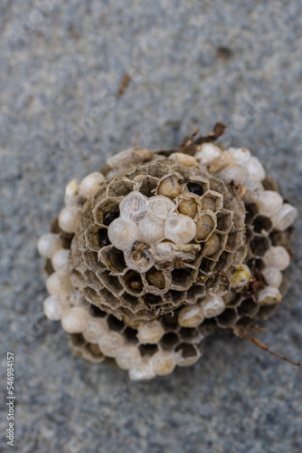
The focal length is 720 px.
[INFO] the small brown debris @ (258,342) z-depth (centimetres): 13.0
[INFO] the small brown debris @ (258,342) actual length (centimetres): 1.4
